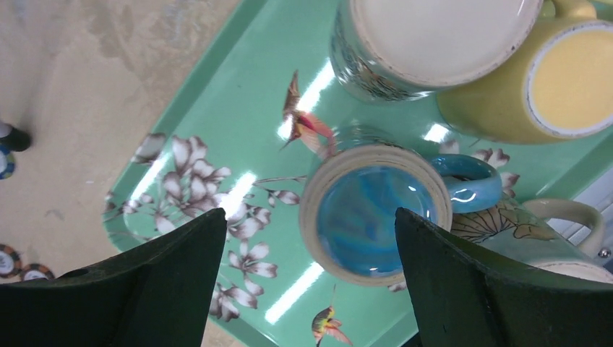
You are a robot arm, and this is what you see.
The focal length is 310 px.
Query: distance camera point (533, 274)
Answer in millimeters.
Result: 74mm
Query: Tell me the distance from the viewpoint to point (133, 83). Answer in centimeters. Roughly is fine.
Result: 28cm
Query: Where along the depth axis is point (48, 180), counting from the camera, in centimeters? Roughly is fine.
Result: 31cm
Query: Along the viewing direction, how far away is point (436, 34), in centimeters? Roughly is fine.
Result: 12cm
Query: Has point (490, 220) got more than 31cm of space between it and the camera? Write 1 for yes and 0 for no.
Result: 0
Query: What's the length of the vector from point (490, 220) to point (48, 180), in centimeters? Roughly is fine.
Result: 39cm
